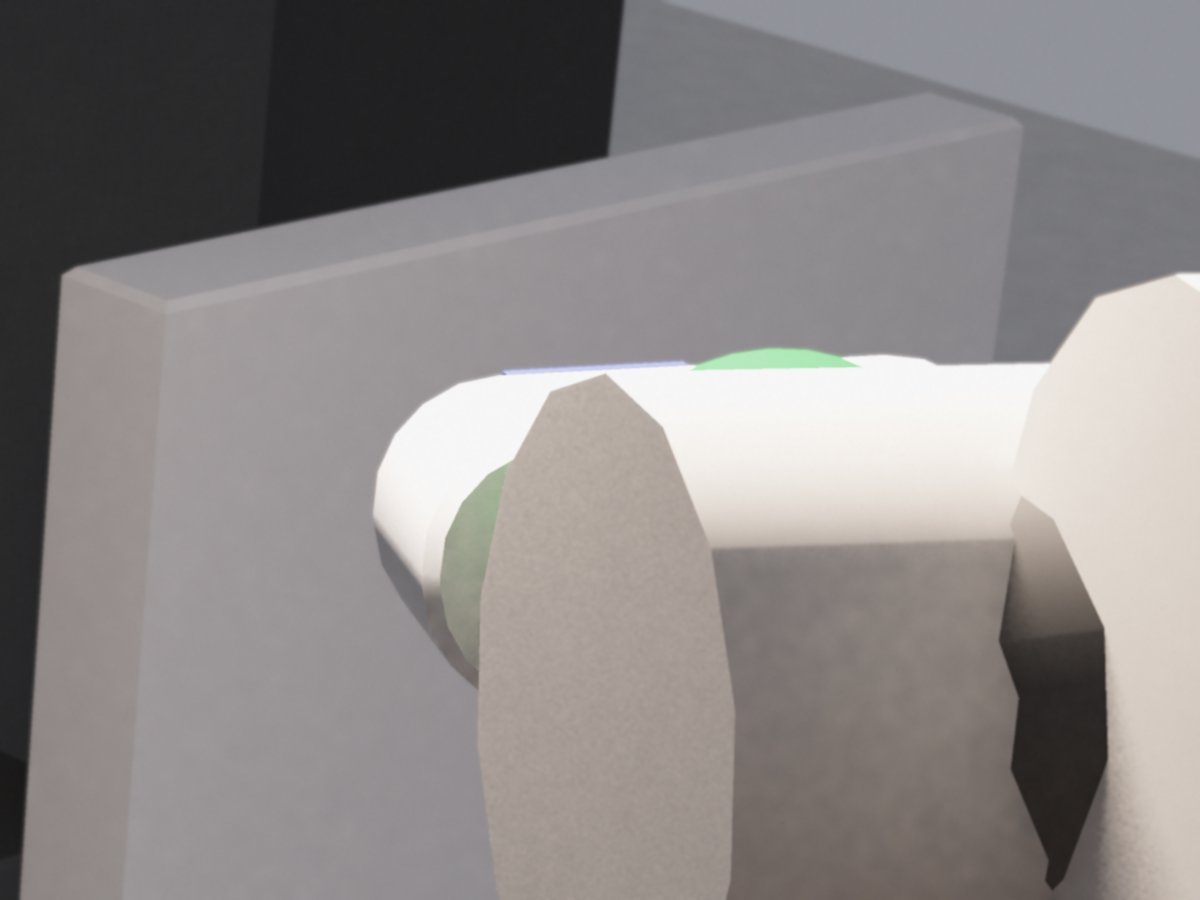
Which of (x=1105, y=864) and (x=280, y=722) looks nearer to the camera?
(x=1105, y=864)

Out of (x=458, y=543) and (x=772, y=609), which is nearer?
(x=772, y=609)

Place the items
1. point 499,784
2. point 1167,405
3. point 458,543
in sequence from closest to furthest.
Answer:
point 1167,405 → point 499,784 → point 458,543

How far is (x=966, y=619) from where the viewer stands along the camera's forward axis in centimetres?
62.3

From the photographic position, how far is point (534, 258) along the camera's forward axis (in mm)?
2046

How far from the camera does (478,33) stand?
3365 millimetres

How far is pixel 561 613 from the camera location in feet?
2.183

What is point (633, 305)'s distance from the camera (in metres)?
2.109

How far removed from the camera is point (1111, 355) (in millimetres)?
611

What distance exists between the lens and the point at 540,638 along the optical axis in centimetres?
67.3

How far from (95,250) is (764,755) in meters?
1.726

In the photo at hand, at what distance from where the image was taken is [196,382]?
1.904m

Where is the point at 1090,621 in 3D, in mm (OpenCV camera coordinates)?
(64, 22, 616)

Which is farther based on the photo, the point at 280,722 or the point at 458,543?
the point at 280,722

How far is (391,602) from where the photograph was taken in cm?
203.8

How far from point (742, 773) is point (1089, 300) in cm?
453.5

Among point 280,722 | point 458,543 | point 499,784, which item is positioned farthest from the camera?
point 280,722

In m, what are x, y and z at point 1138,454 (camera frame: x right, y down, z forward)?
(0.068, 0.001, 0.604)

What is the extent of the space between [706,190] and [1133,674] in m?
1.529

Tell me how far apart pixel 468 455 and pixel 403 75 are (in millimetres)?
2552

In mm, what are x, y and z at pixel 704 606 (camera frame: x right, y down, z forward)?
(14, 20, 616)

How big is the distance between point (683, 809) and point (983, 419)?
0.226ft

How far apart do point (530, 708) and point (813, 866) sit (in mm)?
76
